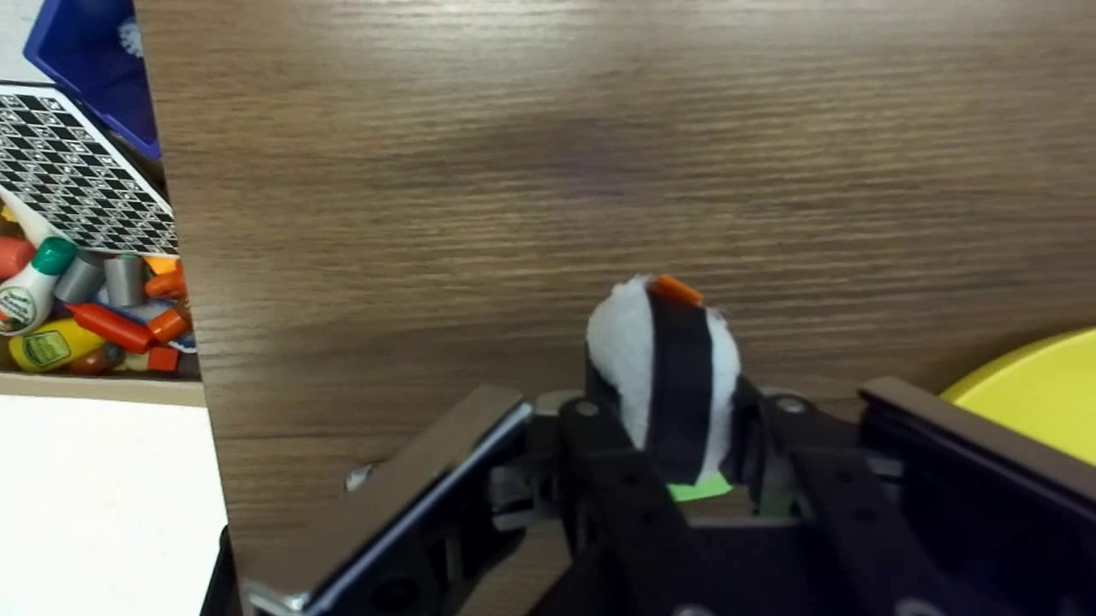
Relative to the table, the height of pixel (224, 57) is 0 millimetres.
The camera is 211 millimetres above the table.
